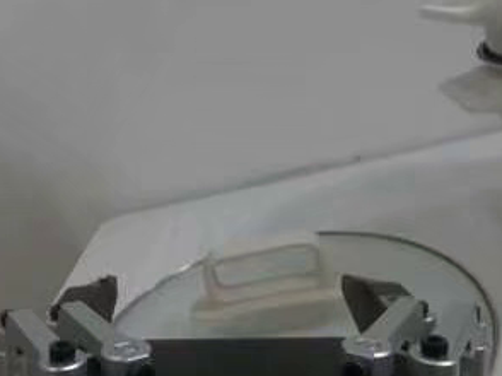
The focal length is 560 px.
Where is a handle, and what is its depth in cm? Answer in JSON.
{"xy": [490, 93], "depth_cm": 37.2}
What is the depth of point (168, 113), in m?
0.724
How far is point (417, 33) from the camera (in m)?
0.666
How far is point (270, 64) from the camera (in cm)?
69.4
